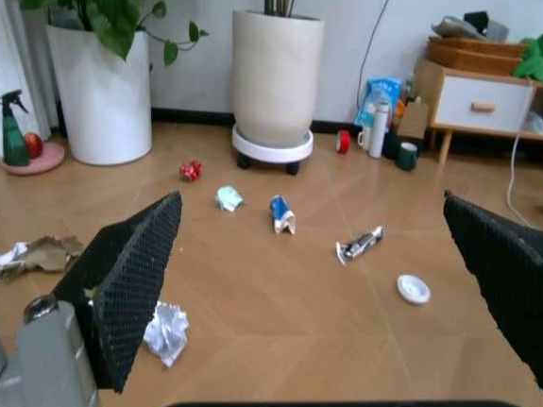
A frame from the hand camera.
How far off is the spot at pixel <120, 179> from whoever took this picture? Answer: 1.22 m
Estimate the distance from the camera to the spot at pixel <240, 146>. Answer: 1.35 m
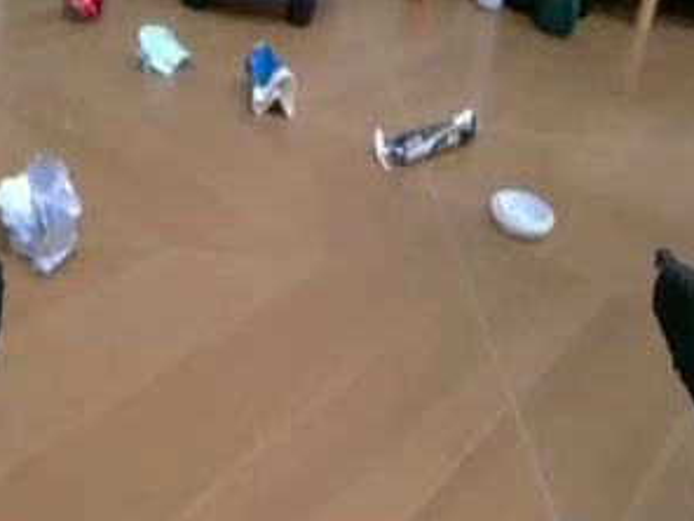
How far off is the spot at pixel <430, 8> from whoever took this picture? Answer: 1.81 m
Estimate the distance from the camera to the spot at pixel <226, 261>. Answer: 0.95 m
